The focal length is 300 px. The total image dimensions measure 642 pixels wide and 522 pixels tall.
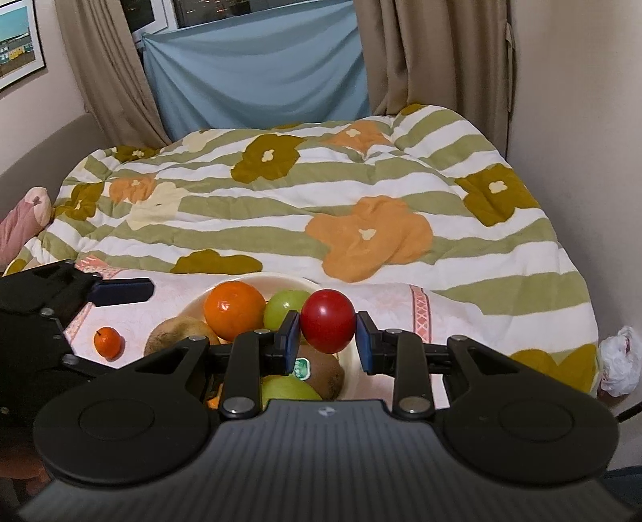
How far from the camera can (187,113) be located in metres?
1.42

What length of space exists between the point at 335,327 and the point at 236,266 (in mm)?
544

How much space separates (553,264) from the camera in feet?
1.45

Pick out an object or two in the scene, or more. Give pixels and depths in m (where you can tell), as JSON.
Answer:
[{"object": "small orange fruit", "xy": [108, 342], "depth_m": 0.275}, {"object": "red fruit", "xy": [328, 320], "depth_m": 0.132}, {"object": "pink cloth", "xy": [381, 299], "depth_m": 0.308}, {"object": "bowl", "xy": [193, 307], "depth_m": 0.292}, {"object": "kiwi", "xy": [323, 374], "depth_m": 0.213}, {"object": "green fruit", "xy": [283, 309]}]

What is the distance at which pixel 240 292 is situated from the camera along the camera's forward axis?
27.0 centimetres

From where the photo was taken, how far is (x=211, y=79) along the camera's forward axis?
1278 millimetres

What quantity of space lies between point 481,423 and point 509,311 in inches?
19.02

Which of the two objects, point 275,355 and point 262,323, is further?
point 262,323

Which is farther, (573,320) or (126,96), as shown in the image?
(126,96)

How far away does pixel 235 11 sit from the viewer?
1.06 meters

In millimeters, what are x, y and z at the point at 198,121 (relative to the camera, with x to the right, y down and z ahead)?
(-698, -692, 1447)

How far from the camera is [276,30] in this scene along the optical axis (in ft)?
3.63

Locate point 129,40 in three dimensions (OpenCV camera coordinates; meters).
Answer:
(-0.992, -1.050, 0.997)

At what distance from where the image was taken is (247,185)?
0.87 m

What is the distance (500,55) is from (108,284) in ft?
4.40

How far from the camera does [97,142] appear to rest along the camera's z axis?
1.27 m

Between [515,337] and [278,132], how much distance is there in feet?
3.14

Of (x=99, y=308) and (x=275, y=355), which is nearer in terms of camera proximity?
(x=275, y=355)
